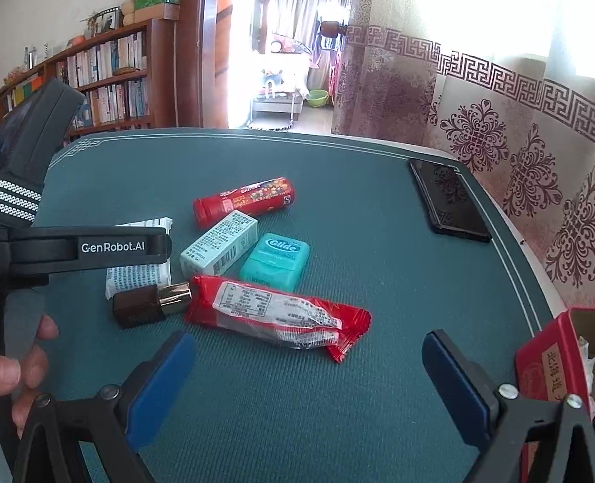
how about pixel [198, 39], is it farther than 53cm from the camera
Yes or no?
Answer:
Yes
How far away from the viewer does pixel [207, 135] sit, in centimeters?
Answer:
Depth: 40.6cm.
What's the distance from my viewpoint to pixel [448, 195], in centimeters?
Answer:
About 30.3cm.
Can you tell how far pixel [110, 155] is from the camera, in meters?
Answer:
Somewhere near 0.366m.
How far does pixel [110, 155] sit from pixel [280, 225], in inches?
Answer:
Best guess: 13.3in.
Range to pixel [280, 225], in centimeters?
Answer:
Close to 25.2cm.
